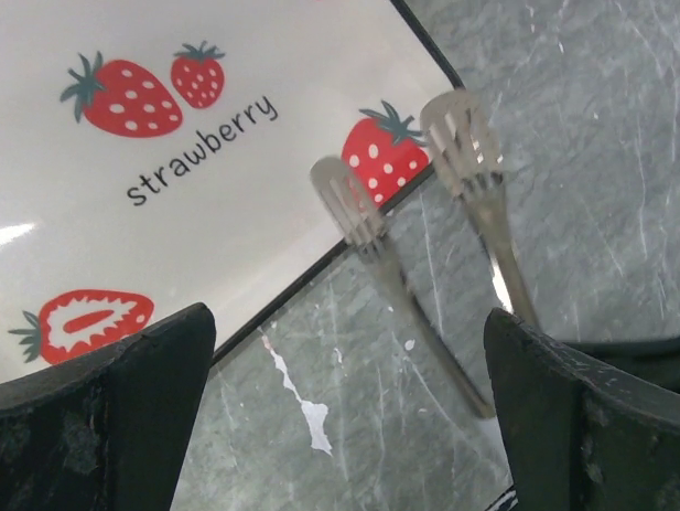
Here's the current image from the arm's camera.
Pick the nearer of point <254, 75> and point <592, 17>.
Point <254, 75>.
Estimate how far from the lens point <531, 18> is. (in centimetres)
39.6 cm.
how far is it point <73, 190> to point <531, 18>
(in centimetres)
37.6 cm.
Estimate the camera's range to point <129, 414>. (in centimetres)
9.9 cm.
